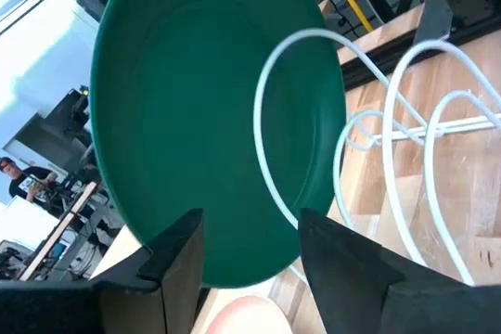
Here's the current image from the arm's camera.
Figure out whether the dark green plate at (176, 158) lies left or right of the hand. Should be left.
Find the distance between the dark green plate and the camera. It's 16.4 cm away.
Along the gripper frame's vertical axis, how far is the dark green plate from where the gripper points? It's 0.6 cm up.
